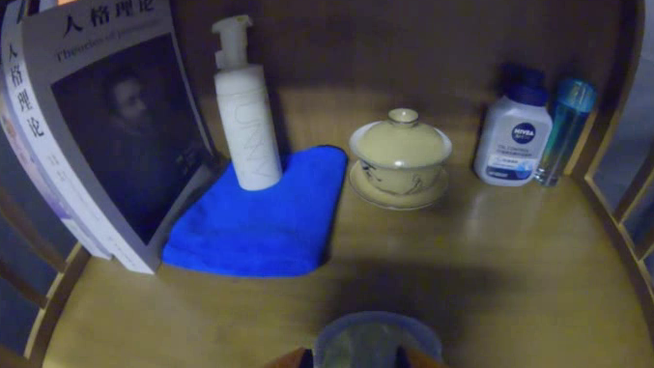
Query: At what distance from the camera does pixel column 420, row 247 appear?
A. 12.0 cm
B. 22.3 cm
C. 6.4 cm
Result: B
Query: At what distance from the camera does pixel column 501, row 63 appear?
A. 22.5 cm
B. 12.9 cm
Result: A
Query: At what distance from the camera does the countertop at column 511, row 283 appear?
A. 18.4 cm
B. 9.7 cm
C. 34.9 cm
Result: A
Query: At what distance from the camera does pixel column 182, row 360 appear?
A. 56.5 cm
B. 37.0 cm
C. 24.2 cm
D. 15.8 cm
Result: D
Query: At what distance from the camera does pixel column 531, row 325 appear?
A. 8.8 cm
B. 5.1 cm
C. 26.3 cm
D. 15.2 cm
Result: D
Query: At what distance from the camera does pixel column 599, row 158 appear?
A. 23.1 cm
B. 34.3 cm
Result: A
